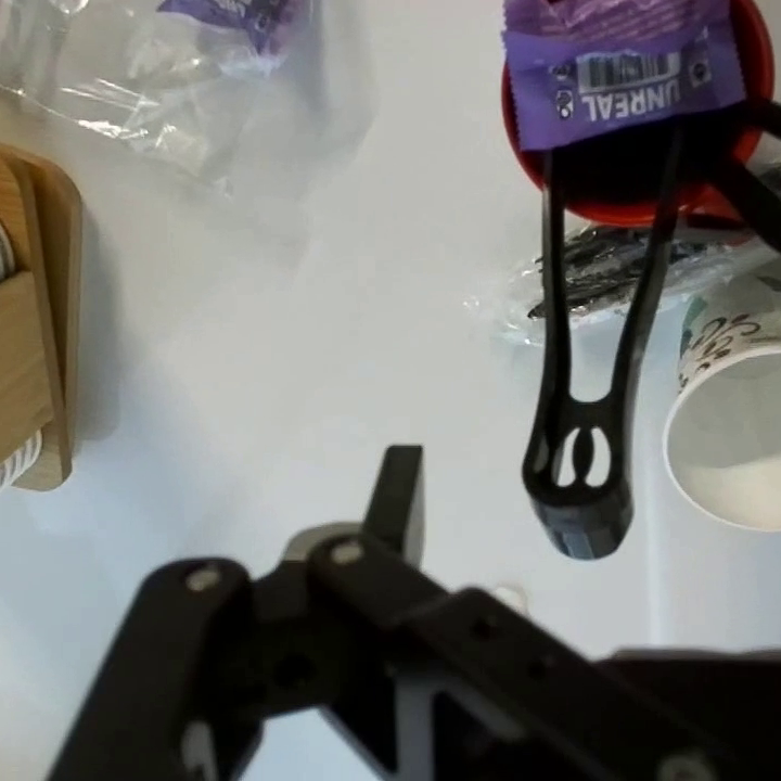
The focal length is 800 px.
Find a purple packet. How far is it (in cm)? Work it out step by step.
Position in the image: (622, 63)
Edge pixels: (510, 77), (735, 43)
Span in pixels = √((735 − 510)² + (77 − 43)²) = 228 px
True span ≈ 7.0 cm
Distance = focal length × true span / span in pixels = 800 × 7.0 / 228 = 24.6 cm
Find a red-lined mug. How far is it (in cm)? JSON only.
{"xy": [703, 202], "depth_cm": 27.6}
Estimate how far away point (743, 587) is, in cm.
50.3
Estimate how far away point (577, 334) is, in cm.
42.6
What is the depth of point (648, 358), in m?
0.428
